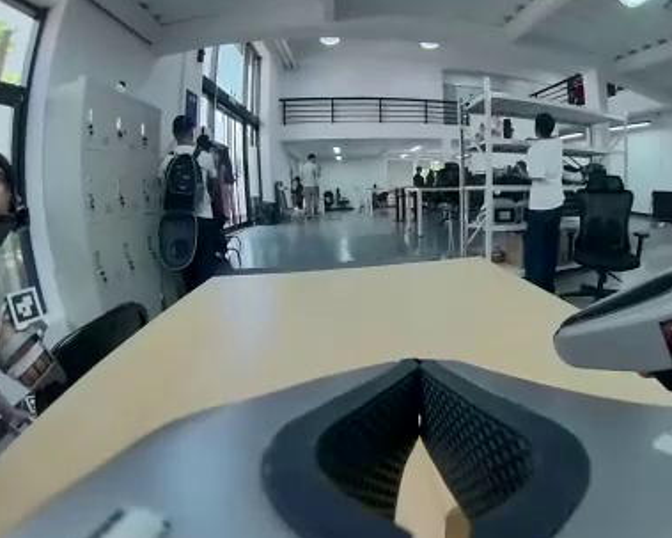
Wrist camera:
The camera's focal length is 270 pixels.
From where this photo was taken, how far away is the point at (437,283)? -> 687 millimeters
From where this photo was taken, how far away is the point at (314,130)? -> 4322 millimeters
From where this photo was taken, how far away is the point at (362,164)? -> 4780 millimeters
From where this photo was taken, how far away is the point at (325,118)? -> 4305 millimeters
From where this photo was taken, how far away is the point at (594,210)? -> 1378 millimeters
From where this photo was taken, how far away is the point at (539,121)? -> 1422 millimeters
